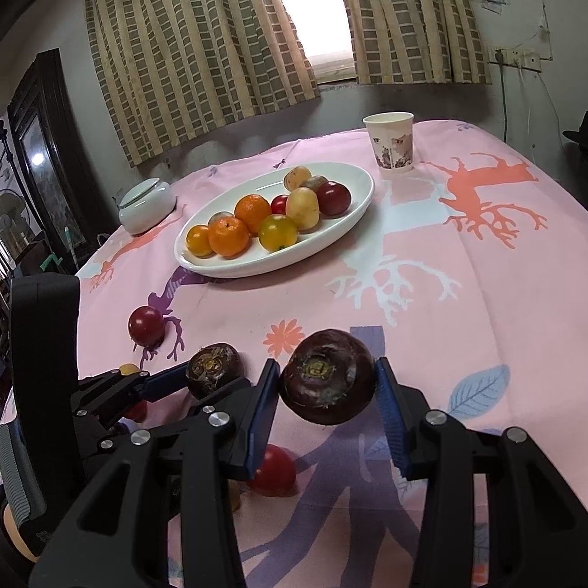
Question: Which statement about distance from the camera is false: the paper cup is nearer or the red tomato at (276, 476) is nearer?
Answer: the paper cup is nearer

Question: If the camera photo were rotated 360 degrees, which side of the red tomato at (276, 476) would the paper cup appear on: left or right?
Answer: right

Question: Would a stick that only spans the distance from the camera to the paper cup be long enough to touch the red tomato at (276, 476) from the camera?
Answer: yes

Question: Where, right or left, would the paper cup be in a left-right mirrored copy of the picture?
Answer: left

